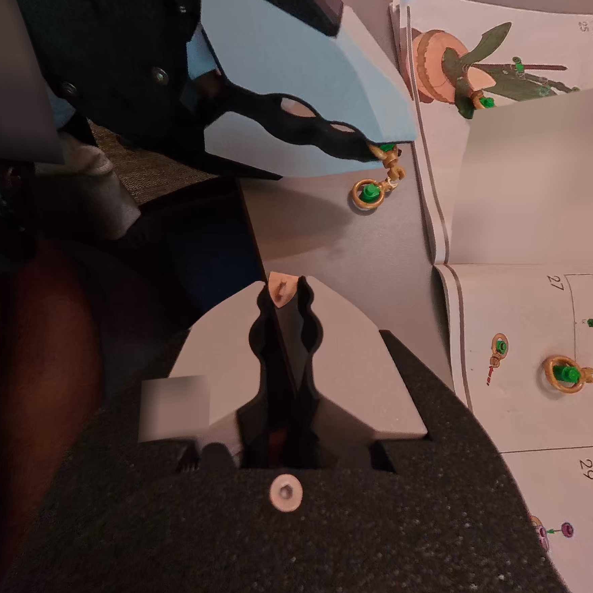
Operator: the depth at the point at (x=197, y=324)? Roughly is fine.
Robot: 9 centimetres from the camera.
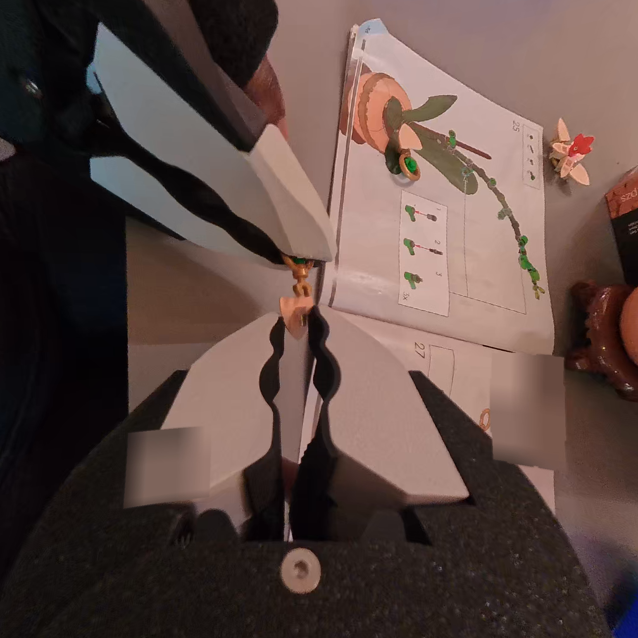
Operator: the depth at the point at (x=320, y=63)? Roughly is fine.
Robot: 22 centimetres from the camera.
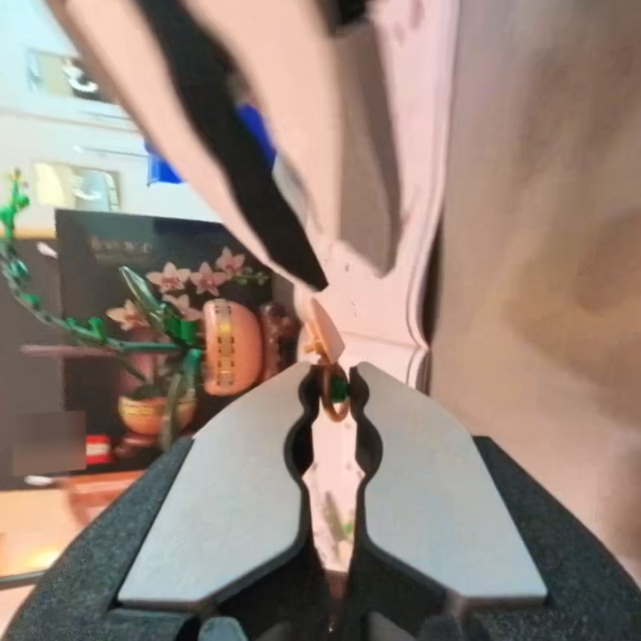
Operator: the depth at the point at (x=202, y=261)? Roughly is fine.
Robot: 44 centimetres from the camera.
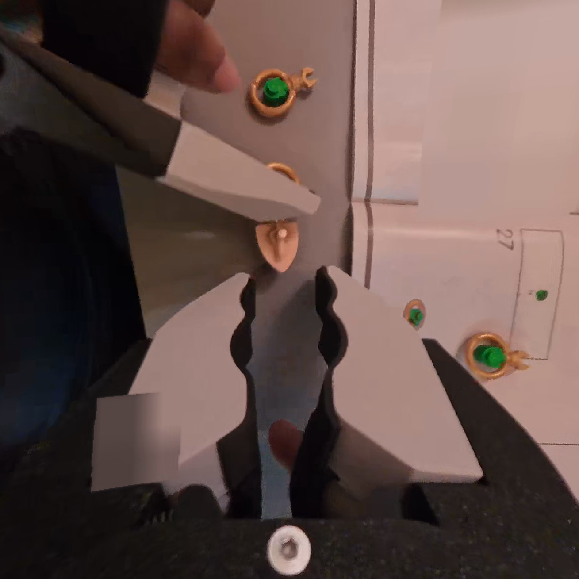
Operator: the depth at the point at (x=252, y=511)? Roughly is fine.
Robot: 14 centimetres from the camera.
